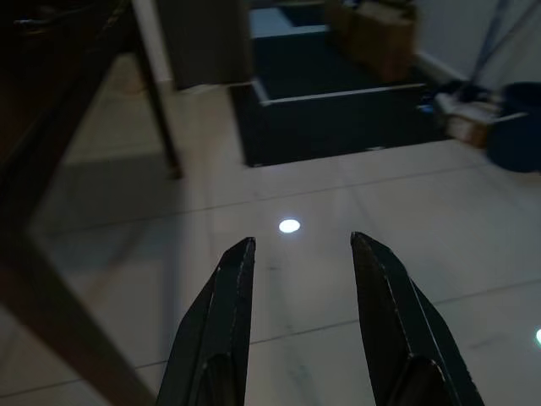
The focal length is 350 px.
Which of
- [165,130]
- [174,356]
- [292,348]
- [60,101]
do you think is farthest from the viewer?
[165,130]

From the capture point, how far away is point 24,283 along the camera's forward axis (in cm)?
34.8

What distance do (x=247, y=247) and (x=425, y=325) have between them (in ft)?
0.170

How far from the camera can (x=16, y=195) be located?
31.8 centimetres

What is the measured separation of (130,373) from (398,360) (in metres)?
0.612

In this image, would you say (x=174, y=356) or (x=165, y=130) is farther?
(x=165, y=130)

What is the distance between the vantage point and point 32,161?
35.1cm

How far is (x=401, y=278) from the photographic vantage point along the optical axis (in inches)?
3.24

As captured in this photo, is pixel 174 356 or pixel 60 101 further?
pixel 60 101

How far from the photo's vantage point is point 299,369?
0.818m

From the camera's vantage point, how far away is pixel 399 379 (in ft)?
0.232

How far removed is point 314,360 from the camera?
2.724 feet

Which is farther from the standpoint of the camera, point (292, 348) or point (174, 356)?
point (292, 348)

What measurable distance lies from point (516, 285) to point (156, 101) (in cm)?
125.5

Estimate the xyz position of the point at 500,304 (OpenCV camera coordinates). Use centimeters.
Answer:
(61.6, 27.9, 91.8)

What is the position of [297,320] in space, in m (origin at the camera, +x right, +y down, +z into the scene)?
(0.066, 0.315, 0.905)

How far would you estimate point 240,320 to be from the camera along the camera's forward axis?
78 mm

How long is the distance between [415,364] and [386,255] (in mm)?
30

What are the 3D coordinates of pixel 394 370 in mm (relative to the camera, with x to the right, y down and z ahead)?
(26, 36, 73)

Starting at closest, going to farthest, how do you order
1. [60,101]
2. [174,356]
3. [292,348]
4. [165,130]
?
[174,356]
[60,101]
[292,348]
[165,130]

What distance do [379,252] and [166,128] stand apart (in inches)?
50.03

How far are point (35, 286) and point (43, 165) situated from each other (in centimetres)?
12.8

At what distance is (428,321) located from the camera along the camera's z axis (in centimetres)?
7.3
